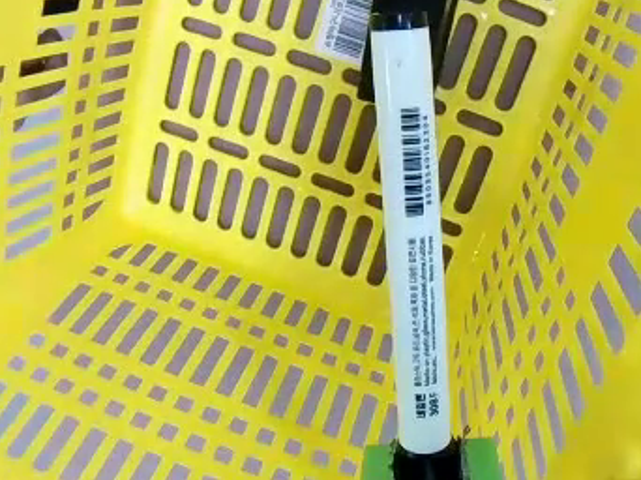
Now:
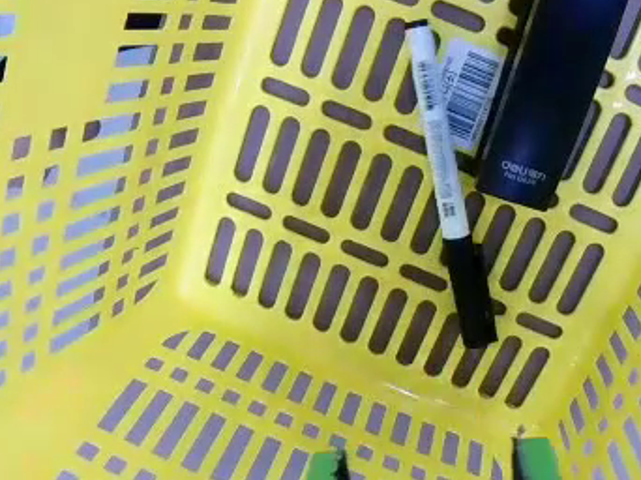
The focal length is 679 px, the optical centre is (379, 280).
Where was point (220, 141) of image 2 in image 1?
[150, 75]
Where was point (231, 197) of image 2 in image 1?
[163, 124]
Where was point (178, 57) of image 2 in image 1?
[101, 4]
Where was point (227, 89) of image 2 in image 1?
[152, 29]
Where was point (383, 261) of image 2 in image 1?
[296, 172]
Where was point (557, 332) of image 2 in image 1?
[457, 230]
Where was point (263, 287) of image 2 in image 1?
[196, 202]
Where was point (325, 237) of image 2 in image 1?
[245, 153]
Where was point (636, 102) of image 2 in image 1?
[510, 14]
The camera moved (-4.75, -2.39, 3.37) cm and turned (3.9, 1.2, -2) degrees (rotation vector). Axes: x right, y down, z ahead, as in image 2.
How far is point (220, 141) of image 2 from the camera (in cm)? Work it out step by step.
Match in image 1: (150, 75)
Lens distortion: too large to triangulate
Depth ≈ 28.1 cm
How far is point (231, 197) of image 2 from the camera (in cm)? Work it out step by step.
Match in image 1: (163, 124)
Lens distortion: too large to triangulate
Depth ≈ 29.3 cm
